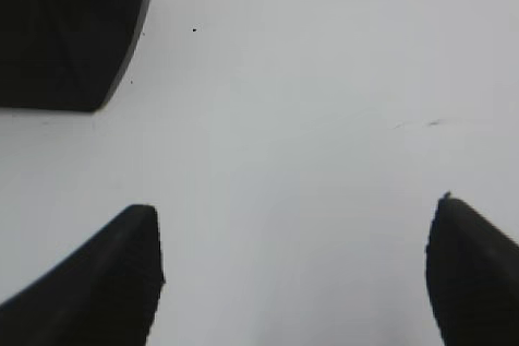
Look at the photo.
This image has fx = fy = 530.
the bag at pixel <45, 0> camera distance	13.3 in
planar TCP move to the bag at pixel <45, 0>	6.0 in to the left / 0.4 in up
